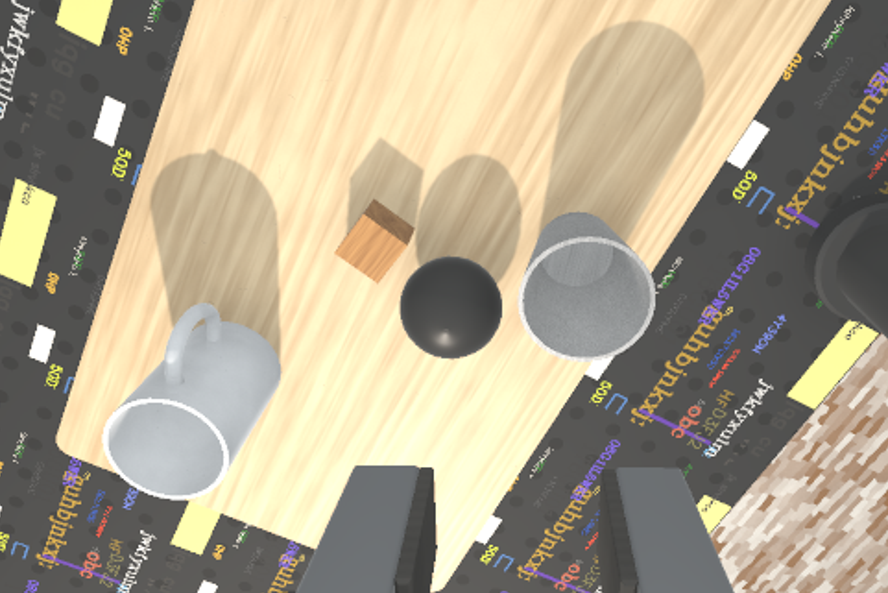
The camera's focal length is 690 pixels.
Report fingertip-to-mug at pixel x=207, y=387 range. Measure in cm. 39 cm
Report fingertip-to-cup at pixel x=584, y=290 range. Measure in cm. 39 cm
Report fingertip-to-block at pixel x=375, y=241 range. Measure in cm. 36 cm
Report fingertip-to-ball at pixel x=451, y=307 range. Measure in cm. 33 cm
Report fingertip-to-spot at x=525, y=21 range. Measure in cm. 38 cm
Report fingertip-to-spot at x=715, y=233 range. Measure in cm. 41 cm
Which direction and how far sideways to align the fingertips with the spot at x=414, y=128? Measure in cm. left: 7 cm
